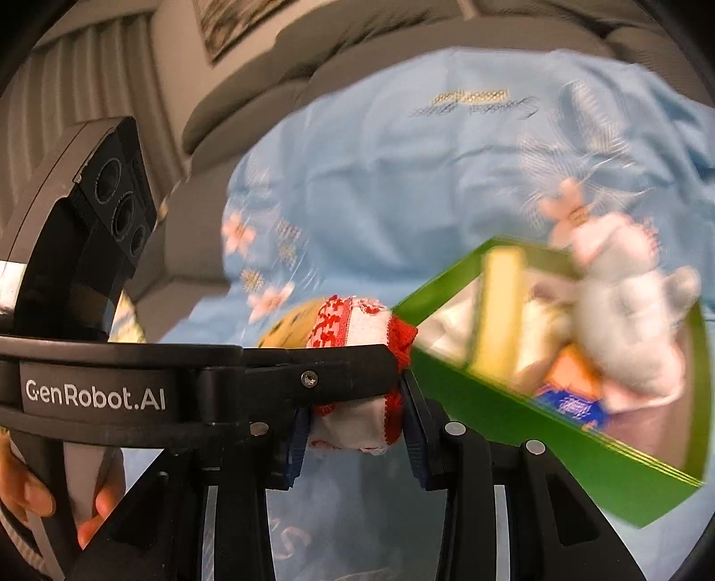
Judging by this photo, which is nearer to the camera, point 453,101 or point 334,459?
point 334,459

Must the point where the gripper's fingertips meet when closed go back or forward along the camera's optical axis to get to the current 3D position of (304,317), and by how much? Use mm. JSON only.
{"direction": "forward", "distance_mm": 179}

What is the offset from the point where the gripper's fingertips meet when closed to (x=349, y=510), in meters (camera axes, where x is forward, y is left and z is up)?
(0.027, 0.005, -0.109)

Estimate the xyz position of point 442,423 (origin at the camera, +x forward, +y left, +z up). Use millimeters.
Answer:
(78, -28, -37)

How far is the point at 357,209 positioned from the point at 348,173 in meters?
0.058

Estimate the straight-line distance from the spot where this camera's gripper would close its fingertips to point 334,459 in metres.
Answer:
0.113

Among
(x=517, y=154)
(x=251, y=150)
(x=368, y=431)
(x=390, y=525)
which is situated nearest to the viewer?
(x=368, y=431)

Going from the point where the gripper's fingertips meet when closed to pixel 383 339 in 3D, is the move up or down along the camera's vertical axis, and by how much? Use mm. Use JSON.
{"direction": "up", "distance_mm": 23}

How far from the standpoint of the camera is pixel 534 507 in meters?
0.042

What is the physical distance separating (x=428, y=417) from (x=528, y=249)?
273mm

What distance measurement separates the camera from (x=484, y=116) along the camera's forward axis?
0.834ft

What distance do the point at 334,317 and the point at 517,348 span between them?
11.3 centimetres

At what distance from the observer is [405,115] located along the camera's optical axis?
0.308 metres

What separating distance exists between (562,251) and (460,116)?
0.677 ft

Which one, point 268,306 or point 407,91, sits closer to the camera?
point 407,91

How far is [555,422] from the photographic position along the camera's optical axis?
106mm

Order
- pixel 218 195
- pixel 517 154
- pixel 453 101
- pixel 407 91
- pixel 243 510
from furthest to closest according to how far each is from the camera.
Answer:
1. pixel 218 195
2. pixel 407 91
3. pixel 453 101
4. pixel 517 154
5. pixel 243 510

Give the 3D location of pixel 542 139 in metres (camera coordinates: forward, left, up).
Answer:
(0.216, -0.213, 0.190)

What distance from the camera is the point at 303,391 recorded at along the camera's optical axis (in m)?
0.068

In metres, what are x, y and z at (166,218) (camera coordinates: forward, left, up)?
(0.828, 0.718, 0.330)

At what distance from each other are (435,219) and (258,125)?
0.612 meters

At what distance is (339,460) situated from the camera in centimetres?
19.6

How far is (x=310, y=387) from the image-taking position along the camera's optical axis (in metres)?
0.070

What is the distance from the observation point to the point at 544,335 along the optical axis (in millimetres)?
158

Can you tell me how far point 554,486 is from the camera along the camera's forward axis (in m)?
0.047

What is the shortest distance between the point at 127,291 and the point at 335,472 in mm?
1066

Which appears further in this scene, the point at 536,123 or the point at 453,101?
the point at 453,101
